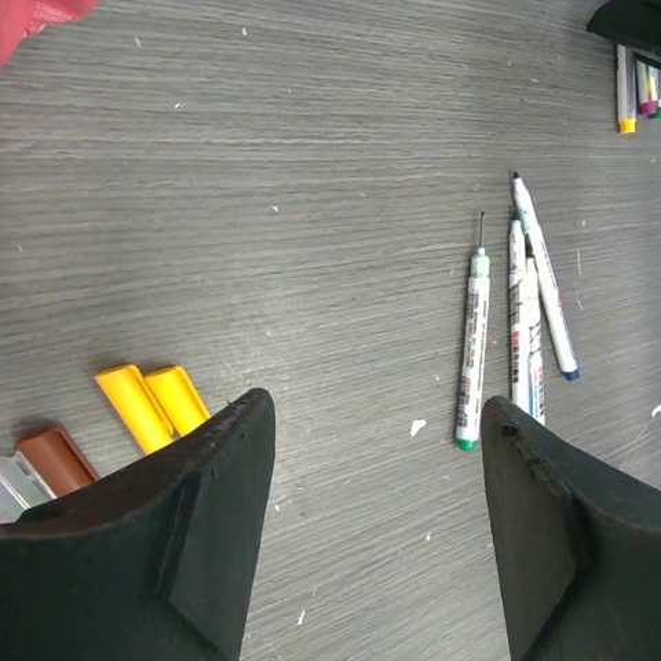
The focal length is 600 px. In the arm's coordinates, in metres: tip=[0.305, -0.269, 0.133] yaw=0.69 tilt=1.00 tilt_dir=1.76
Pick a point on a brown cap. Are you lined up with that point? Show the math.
Brown cap: pixel (51, 450)
Spot straight below the gripper: (211, 368)
Offset right in the image ≈ -0.059 m
Offset up in the image ≈ -0.025 m
Image right, in the arm's axes = (cos(yaw), sin(yaw)) = (cos(0.69), sin(0.69)) = (0.771, 0.637)
Image up, in the arm's axes = (-sin(yaw), cos(yaw)) = (-0.637, 0.771)
Move = offset right × image right + offset up × image up = -0.059 × (0.771, 0.637) + (-0.025) × (-0.637, 0.771) = (-0.030, -0.057) m
Goal = tip + move = (0.305, -0.269) + (-0.030, -0.057) = (0.275, -0.326) m
Distance to move = √((-0.030)² + (-0.057)²) = 0.064 m
Lined up (within 0.02 m)? 0.064 ≥ 0.02, so no
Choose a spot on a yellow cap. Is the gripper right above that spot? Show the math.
Yellow cap: pixel (168, 382)
Spot straight below the gripper: (211, 368)
Offset right in the image ≈ -0.020 m
Offset up in the image ≈ -0.003 m
Image right, in the arm's axes = (cos(yaw), sin(yaw)) = (cos(0.69), sin(0.69)) = (0.771, 0.637)
Image up, in the arm's axes = (-sin(yaw), cos(yaw)) = (-0.637, 0.771)
Move = offset right × image right + offset up × image up = -0.020 × (0.771, 0.637) + (-0.003) × (-0.637, 0.771) = (-0.014, -0.015) m
Goal = tip + move = (0.305, -0.269) + (-0.014, -0.015) = (0.291, -0.284) m
Distance to move = √((-0.014)² + (-0.015)²) = 0.021 m
Lined up (within 0.02 m)? 0.021 ≥ 0.02, so no
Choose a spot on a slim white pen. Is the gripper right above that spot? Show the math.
Slim white pen: pixel (550, 292)
Spot straight below the gripper: (211, 368)
Offset right in the image ≈ 0.194 m
Offset up in the image ≈ 0.033 m
Image right, in the arm's axes = (cos(yaw), sin(yaw)) = (cos(0.69), sin(0.69)) = (0.771, 0.637)
Image up, in the arm's axes = (-sin(yaw), cos(yaw)) = (-0.637, 0.771)
Move = offset right × image right + offset up × image up = 0.194 × (0.771, 0.637) + 0.033 × (-0.637, 0.771) = (0.129, 0.149) m
Goal = tip + move = (0.305, -0.269) + (0.129, 0.149) = (0.434, -0.120) m
Distance to move = √(0.129² + 0.149²) = 0.197 m
Lined up (within 0.02 m)? 0.197 ≥ 0.02, so no
